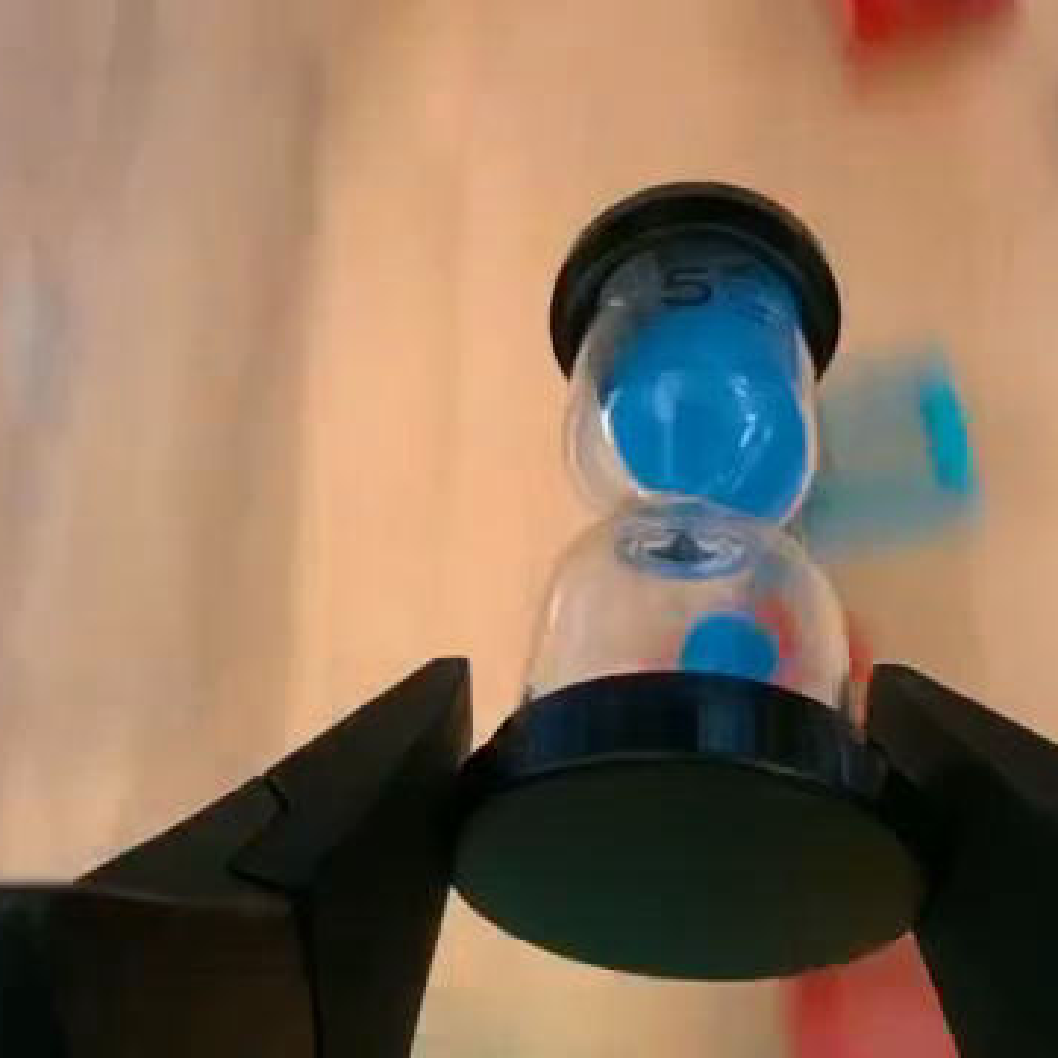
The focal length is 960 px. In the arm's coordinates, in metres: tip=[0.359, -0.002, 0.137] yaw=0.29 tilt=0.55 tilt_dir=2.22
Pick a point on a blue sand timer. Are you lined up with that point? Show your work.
Blue sand timer: at (692, 589)
Going straight down, the gripper lands at: (663, 704)
Gap right in the image ~ 0.005 m
Gap up in the image ~ 0.012 m
Image right, in the arm's axes = (cos(yaw), sin(yaw)) = (cos(0.29), sin(0.29)) = (0.958, 0.286)
Image up, in the arm's axes = (-sin(yaw), cos(yaw)) = (-0.286, 0.958)
Move = gap right * image right + gap up * image up = 0.005 * (0.958, 0.286) + 0.012 * (-0.286, 0.958) = (0.001, 0.013) m
Goal = tip + move = (0.359, -0.002) + (0.001, 0.013) = (0.360, 0.011) m
Length of the move = sqrt(0.001**2 + 0.013**2) = 0.013 m
Lined up (within 0.02 m)? 0.013 < 0.02, so yes
